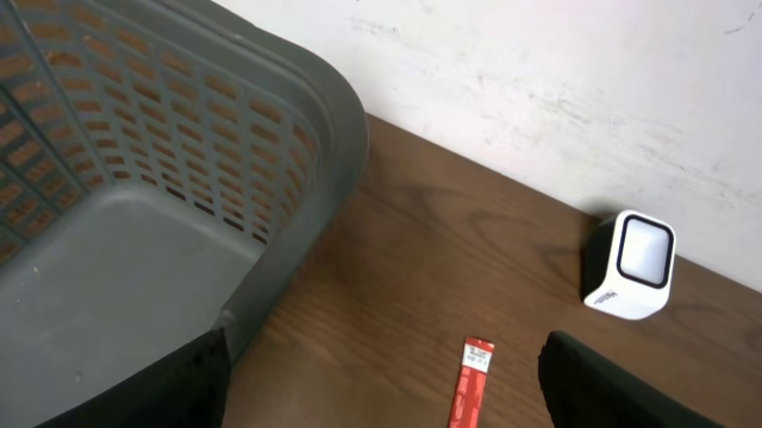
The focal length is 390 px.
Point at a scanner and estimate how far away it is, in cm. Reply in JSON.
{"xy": [630, 264], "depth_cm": 48.2}
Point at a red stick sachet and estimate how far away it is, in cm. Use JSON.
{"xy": [473, 381], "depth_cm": 43.5}
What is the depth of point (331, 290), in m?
0.452
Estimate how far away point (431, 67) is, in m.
0.504
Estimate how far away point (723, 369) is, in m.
0.521
